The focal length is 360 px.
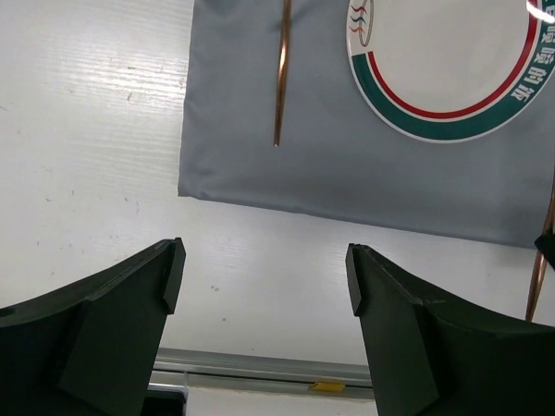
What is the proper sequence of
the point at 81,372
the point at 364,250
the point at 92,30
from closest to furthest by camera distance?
1. the point at 81,372
2. the point at 364,250
3. the point at 92,30

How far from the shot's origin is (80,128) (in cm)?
34.1

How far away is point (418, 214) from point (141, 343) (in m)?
0.327

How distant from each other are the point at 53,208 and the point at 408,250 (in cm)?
37.3

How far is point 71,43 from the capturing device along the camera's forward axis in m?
0.321

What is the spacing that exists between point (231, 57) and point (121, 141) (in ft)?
0.432

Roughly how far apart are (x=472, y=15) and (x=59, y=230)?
1.472 feet

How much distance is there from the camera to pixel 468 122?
352 millimetres

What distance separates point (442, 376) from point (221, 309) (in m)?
0.358

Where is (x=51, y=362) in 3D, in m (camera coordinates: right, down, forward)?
(-0.044, 0.030, 0.069)

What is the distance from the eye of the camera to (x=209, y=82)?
1.081 ft

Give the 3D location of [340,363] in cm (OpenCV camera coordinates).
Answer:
(7.6, 18.8, 43.5)

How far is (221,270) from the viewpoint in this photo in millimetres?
391

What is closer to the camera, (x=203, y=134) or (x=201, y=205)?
(x=203, y=134)

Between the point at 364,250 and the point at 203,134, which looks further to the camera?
the point at 203,134

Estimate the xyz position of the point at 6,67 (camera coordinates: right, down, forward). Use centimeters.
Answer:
(-24.3, -12.6, 32.3)

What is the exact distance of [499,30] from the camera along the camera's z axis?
0.334 m

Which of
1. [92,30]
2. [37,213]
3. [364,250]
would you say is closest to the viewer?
[364,250]

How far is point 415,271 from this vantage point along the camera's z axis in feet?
1.330

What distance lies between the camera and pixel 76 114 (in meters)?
0.337

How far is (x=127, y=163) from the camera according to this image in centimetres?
35.3

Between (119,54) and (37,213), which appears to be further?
(37,213)

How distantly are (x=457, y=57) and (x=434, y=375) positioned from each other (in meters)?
0.348
